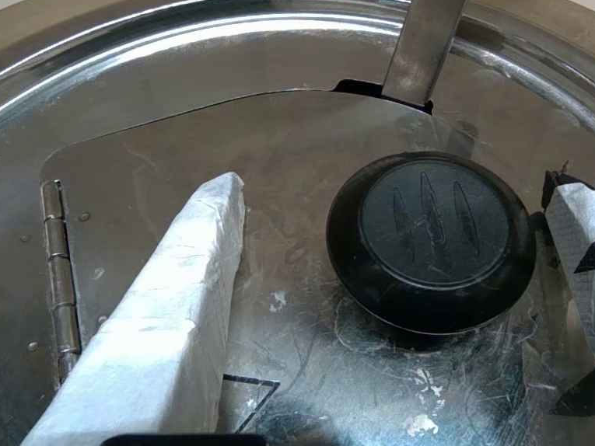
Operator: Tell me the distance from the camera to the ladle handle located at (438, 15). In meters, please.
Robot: 0.134
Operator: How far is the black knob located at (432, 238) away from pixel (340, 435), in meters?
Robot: 0.043
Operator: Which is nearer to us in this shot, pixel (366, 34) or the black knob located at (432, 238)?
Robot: black knob located at (432, 238)
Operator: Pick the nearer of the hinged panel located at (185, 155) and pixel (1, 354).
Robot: pixel (1, 354)
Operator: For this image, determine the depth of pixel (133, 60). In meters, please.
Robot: 0.169
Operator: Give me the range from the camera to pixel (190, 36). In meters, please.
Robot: 0.172
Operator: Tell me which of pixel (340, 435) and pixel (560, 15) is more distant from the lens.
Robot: pixel (560, 15)
